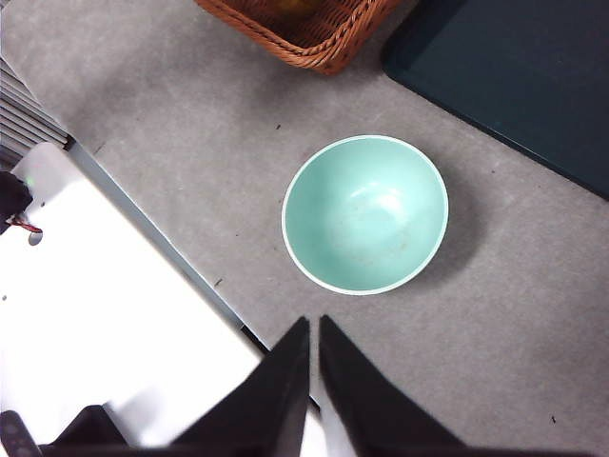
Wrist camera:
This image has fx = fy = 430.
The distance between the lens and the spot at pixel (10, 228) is 0.485m.
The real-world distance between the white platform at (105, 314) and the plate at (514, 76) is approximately 0.424m.
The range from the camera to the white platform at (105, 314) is 0.412m.
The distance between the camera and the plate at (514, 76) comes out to 0.357m.
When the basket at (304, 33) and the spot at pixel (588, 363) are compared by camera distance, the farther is the basket at (304, 33).
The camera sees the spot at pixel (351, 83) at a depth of 0.408m.
